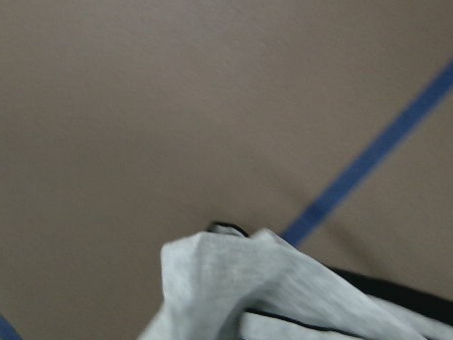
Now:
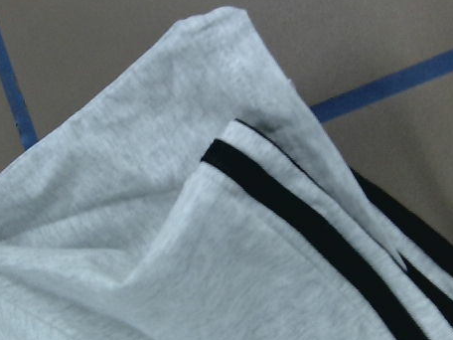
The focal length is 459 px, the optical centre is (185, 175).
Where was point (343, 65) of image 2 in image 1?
[298, 178]
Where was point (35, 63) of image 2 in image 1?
[7, 282]
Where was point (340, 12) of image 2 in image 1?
[274, 134]
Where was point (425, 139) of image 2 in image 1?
[401, 217]
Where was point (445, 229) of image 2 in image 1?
out of view
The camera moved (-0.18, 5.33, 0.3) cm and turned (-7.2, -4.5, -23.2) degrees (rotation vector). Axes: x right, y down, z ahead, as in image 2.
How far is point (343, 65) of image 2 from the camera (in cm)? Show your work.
Match in image 1: (298, 178)
Lens distortion: small
With the camera's turn undone = (298, 178) rotated by (7.2, 4.5, 23.2) degrees = (337, 174)
Disparity in y = 174 - 65 = 109 px
Pixels from centre = 174 - 175 = -1 px
Depth = (focal length * move down - pixels from centre * move ahead) / disparity = (459 * 5.33 - (-1) * 0.3) / 109 = (2446.47 - (-0.3)) / 109 = 2446.77 / 109 = 22.4 cm
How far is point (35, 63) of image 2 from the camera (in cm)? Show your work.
Match in image 1: (7, 282)
Lens distortion: small
With the camera's turn undone = (7, 282) rotated by (7.2, 4.5, 23.2) degrees = (33, 154)
Disparity in y = 154 - 63 = 91 px
Pixels from centre = 154 - 175 = -21 px
Depth = (focal length * move down - pixels from centre * move ahead) / disparity = (459 * 5.33 - (-21) * 0.3) / 91 = (2446.47 - (-6.3)) / 91 = 2452.77 / 91 = 27.0 cm
